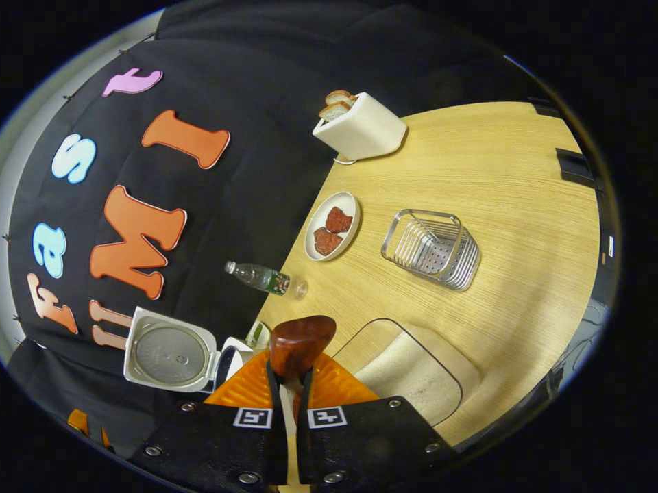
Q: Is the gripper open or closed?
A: The gripper is closed around a reddish-brown object.
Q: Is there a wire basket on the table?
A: Yes, there is a metal wire basket on the table.
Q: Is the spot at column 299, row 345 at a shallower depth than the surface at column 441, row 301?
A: yes
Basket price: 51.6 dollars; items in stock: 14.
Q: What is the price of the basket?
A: 51.6 dollars
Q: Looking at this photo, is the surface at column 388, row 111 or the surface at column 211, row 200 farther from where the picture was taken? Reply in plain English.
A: Checking the surface at column 388, row 111 against the surface at column 211, row 200, the farther from the camera turns out to be the surface at column 211, row 200.
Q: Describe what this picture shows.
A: A gripper with orange fingers holds a reddish-brown object over a light wood table with a toaster holding bread, a plate of brown food, a wire basket, a bottle and a clear-edged container, beside a black curtain with colourful letters on it.
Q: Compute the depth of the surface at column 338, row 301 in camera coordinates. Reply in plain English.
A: The surface at column 338, row 301 lies at roughly 45.6 cm from the camera.
